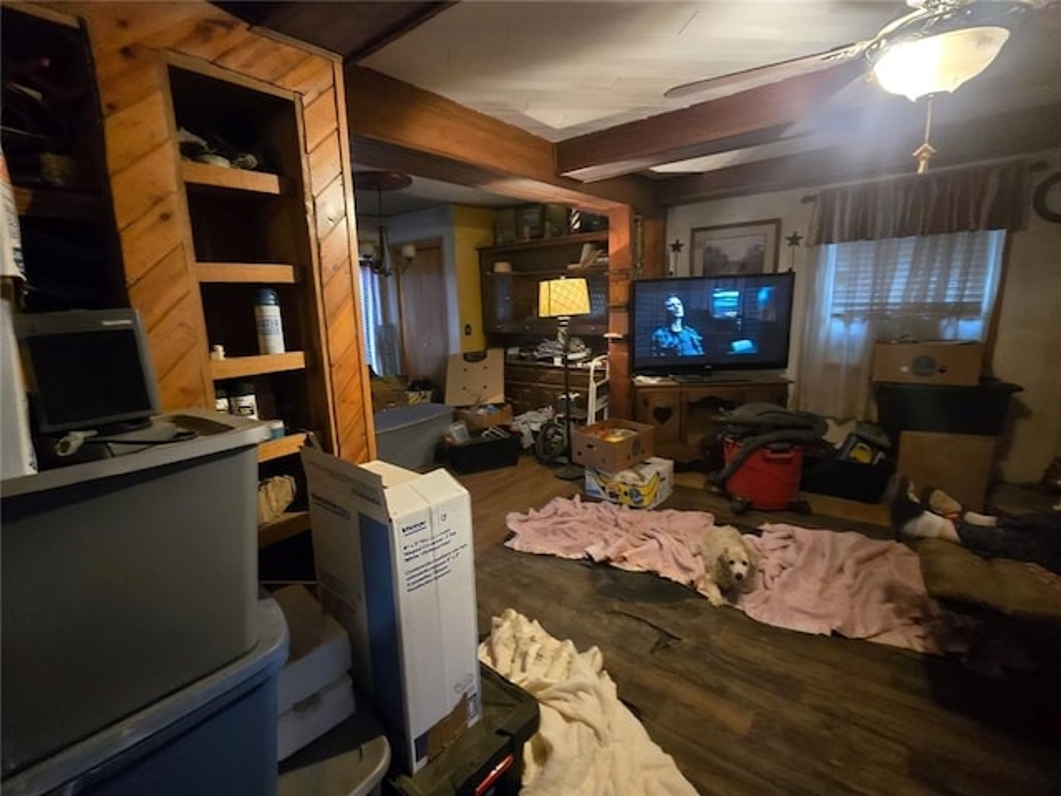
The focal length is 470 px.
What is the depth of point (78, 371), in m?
0.624
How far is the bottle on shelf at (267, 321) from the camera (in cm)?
118.6
